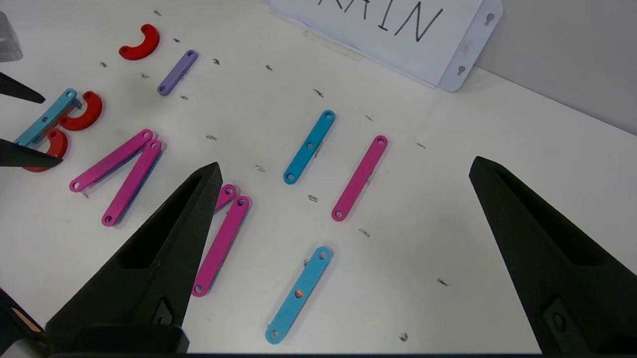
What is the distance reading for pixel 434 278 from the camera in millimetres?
370

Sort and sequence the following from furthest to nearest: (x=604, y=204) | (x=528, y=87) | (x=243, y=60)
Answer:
(x=243, y=60) → (x=528, y=87) → (x=604, y=204)

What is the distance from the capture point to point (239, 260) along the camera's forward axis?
0.394 m

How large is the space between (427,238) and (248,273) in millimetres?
217

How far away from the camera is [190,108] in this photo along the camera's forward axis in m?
0.473

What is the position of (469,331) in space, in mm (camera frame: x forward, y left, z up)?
(349, -162, -162)

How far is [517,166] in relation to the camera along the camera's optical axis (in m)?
0.407

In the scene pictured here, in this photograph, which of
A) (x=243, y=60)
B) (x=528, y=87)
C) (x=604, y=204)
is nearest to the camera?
(x=604, y=204)

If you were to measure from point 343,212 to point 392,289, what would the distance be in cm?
10.6

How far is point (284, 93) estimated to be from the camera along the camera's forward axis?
0.470 m

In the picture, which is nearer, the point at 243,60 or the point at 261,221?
the point at 261,221

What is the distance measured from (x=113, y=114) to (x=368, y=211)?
0.401 m

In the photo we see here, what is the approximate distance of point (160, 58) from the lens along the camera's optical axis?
509 millimetres

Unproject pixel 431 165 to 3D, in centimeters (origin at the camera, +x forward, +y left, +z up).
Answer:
(41.6, -14.3, 2.2)

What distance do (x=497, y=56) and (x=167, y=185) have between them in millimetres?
473

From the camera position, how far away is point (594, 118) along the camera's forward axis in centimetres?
42.1

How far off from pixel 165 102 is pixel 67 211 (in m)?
0.199

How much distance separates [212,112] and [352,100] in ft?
0.662

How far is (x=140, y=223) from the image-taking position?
421 mm

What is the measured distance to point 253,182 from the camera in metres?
0.427

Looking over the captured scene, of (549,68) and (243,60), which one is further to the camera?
(243,60)

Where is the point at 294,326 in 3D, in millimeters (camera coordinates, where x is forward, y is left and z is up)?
(365, 29, -162)

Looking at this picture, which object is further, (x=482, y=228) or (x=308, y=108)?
(x=308, y=108)
